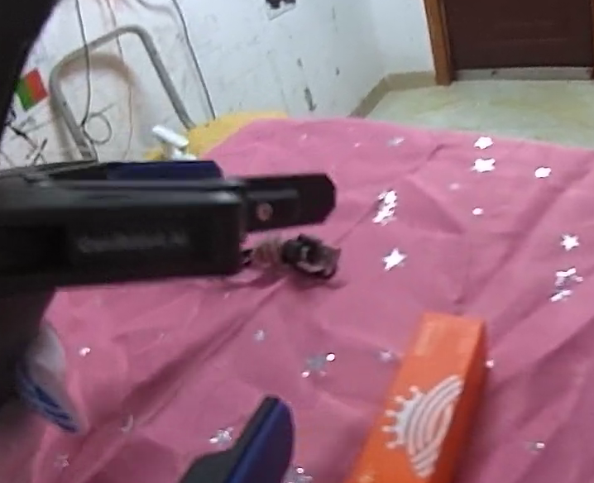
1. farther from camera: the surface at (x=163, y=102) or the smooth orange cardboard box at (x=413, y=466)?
the surface at (x=163, y=102)
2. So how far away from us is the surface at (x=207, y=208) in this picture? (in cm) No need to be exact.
around 12 centimeters
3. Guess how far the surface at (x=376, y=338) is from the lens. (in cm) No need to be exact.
around 21 centimeters
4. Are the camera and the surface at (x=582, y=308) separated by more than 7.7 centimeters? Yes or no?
yes
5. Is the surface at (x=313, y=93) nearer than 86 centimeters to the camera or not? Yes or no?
no
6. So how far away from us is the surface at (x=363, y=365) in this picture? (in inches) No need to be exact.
around 8 inches
